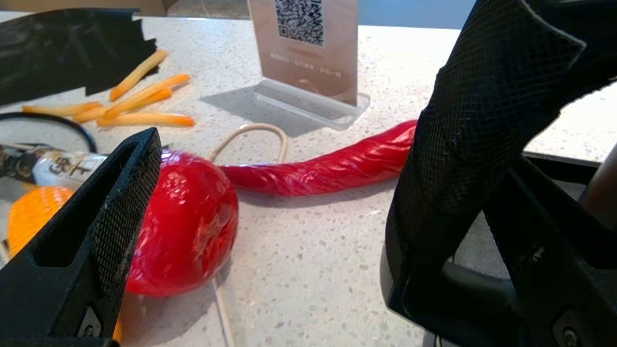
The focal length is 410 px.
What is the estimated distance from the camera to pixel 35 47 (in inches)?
19.14

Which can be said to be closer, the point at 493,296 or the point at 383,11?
the point at 493,296

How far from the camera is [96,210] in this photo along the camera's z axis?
91 millimetres

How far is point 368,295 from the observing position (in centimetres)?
22.8

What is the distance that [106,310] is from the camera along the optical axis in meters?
0.085

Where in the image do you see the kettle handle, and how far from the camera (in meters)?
(480, 108), 0.088 meters

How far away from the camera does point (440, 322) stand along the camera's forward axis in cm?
13.6

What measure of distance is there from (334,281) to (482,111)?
0.167 m

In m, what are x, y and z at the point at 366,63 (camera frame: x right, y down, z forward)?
(0.056, -0.108, 0.403)

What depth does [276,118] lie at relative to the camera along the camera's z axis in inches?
13.79

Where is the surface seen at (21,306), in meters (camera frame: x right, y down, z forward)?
(-0.048, 0.022, 0.065)

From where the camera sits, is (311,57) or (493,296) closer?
(493,296)

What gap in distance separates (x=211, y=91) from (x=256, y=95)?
0.049 meters

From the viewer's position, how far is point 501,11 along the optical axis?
7.8cm

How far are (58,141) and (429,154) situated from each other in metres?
0.352

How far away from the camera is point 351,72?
31.8cm

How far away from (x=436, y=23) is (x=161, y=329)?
1.620 metres
